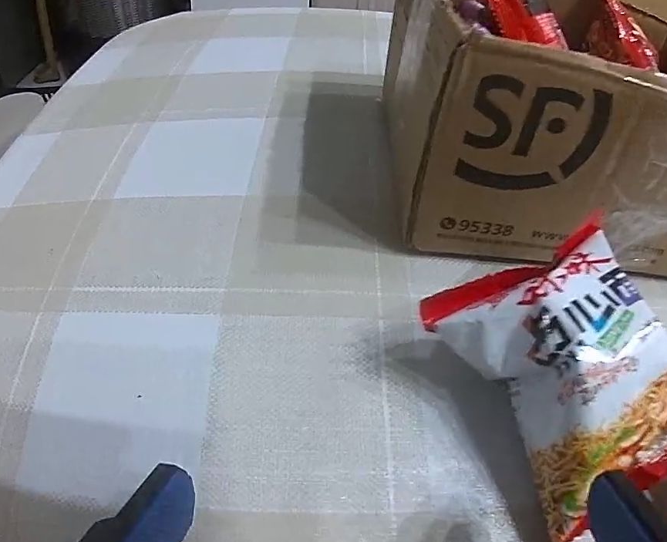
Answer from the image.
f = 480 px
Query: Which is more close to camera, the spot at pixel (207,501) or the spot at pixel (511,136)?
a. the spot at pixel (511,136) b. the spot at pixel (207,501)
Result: b
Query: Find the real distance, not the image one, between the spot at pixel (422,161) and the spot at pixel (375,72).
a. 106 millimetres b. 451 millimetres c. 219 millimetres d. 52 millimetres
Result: c
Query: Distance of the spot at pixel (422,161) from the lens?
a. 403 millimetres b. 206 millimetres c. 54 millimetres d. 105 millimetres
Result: b
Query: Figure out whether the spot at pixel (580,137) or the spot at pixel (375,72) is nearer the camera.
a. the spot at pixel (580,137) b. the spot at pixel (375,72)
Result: a
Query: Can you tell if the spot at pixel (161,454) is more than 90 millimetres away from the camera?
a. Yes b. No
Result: a
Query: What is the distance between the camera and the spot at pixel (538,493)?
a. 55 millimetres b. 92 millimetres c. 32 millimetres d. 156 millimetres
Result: d
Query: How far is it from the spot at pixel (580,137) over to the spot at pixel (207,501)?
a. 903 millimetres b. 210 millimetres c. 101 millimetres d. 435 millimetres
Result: b
